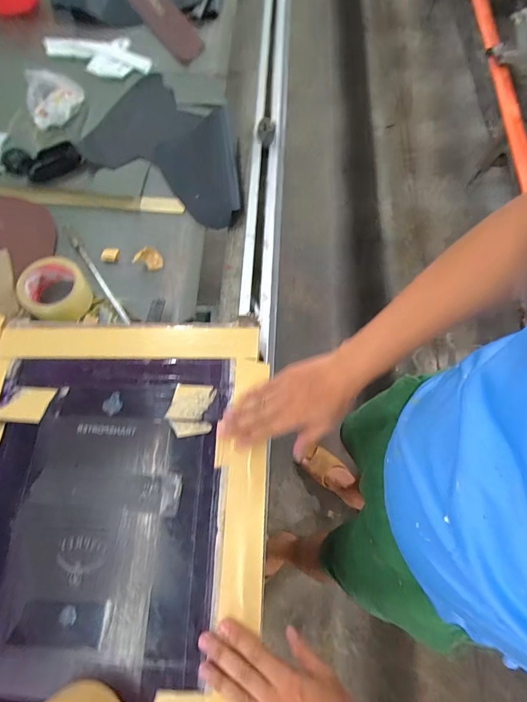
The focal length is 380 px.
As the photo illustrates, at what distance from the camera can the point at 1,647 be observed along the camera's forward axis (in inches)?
16.47

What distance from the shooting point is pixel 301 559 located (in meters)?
0.939

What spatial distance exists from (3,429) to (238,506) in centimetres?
33.7

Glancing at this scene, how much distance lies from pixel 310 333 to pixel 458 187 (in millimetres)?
940

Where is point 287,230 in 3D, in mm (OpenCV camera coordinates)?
(97, -498, 1555)

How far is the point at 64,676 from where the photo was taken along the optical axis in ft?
1.330

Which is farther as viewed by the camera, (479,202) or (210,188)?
(479,202)

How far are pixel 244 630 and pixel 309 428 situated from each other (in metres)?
0.230

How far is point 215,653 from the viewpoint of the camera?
0.398m

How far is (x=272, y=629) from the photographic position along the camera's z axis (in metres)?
1.085

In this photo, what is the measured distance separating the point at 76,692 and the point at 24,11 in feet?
4.102

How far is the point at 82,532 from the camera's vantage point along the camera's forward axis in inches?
18.14

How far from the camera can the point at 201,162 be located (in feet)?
2.464

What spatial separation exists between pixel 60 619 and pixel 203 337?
14.69 inches

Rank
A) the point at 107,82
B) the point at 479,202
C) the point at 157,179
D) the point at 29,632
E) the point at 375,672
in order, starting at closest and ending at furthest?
the point at 29,632 < the point at 157,179 < the point at 107,82 < the point at 375,672 < the point at 479,202

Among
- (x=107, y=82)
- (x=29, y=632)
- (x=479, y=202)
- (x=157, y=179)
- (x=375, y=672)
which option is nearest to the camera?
(x=29, y=632)

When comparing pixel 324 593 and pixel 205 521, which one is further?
pixel 324 593

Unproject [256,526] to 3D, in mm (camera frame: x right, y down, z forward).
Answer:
(-8, 214, 459)

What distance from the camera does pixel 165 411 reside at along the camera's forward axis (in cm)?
51.4

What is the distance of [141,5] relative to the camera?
92.6cm

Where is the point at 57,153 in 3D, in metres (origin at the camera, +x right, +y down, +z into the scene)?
(-0.390, -0.375, 0.714)

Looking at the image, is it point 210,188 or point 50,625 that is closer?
point 50,625

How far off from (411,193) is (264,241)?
1336mm
